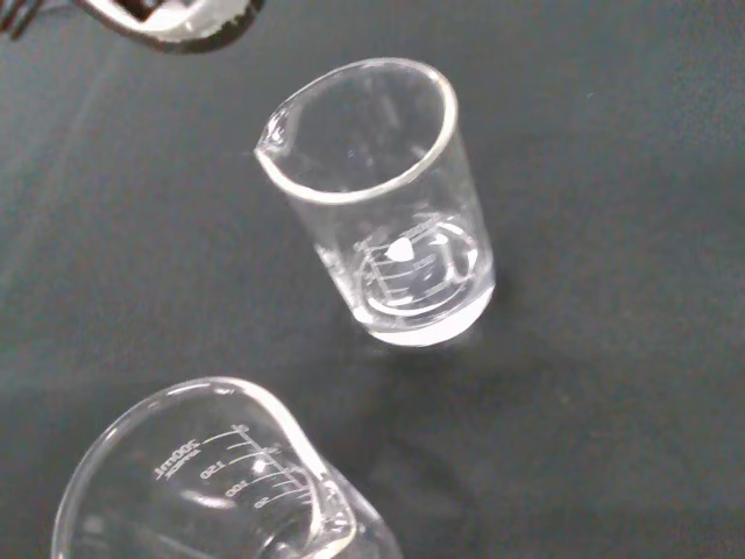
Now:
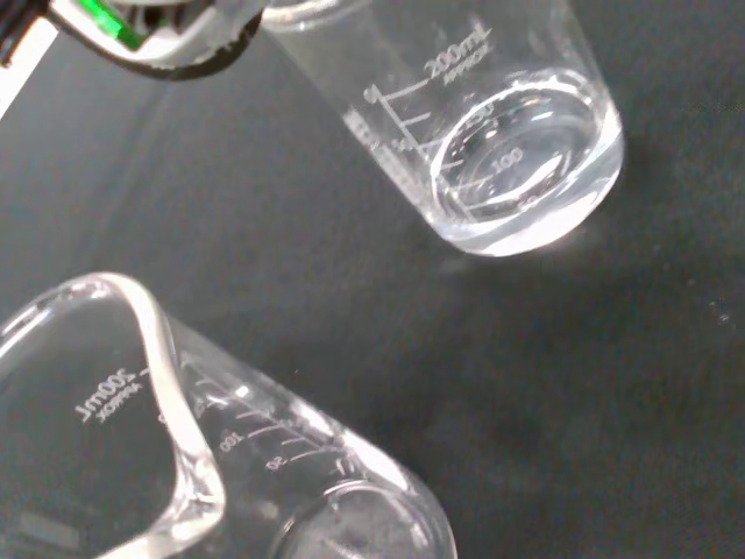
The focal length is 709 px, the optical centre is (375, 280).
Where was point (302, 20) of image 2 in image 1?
[327, 200]
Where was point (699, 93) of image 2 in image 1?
[539, 243]
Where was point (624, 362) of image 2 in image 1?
[506, 427]
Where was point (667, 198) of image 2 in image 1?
[524, 315]
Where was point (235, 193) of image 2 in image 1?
[158, 272]
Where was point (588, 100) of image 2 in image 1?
[474, 243]
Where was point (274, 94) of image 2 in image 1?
[185, 183]
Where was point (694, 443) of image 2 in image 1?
[553, 479]
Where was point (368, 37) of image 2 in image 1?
[366, 212]
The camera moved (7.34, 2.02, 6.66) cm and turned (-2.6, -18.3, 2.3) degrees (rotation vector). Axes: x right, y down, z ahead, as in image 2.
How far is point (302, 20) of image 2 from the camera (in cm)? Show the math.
In image 1: (327, 200)
Lens distortion: small
With the camera's turn undone = (327, 200) rotated by (2.6, 18.3, -2.3) degrees = (554, 161)
Shift in x = 554 - 302 = 252 px
Pixels from centre = 554 - 375 = 179 px
Depth = (focal length * move right - pixels from centre * move ahead) / shift = (709 * 7.34 - 179 * 6.66) / 252 = (5204.06 - 1192.14) / 252 = 4011.92 / 252 = 15.9 cm
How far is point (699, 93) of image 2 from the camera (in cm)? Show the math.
In image 1: (539, 243)
Lens distortion: small
With the camera's turn undone = (539, 243) rotated by (2.6, 18.3, -2.3) degrees = (805, 190)
Shift in x = 805 - 699 = 106 px
Pixels from centre = 805 - 375 = 430 px
Depth = (focal length * move right - pixels from centre * move ahead) / shift = (709 * 7.34 - 430 * 6.66) / 106 = (5204.06 - 2863.8) / 106 = 2340.26 / 106 = 22.1 cm
